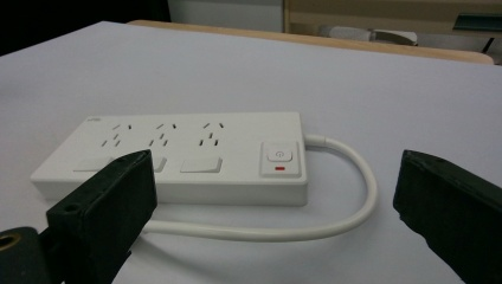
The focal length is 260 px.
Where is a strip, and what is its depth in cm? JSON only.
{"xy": [179, 155], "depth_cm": 20.2}
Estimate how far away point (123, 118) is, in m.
0.251
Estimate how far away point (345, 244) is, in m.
0.160
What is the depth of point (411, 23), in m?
1.211
